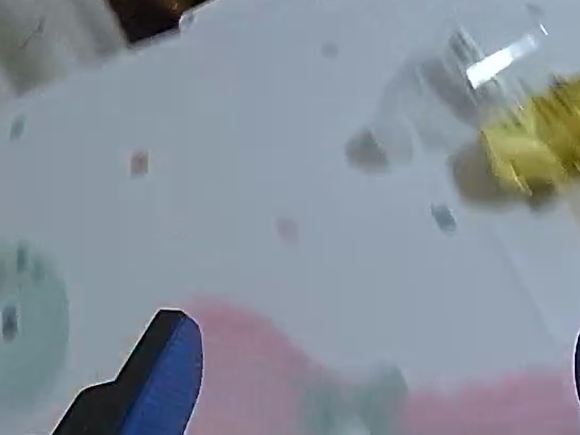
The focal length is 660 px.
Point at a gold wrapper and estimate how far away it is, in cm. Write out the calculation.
Pixel: (561, 131)
Edge pixels: (531, 96), (576, 178)
Apparent span = √((576 − 531)² + (178 − 96)²) = 94 px
Real span ≈ 5.7 cm
Distance = focal length × real span ÷ apparent span = 660 × 5.7 ÷ 94 = 40.0 cm
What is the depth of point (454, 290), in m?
0.371
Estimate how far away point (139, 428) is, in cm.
8.9
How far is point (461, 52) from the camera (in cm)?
46.7
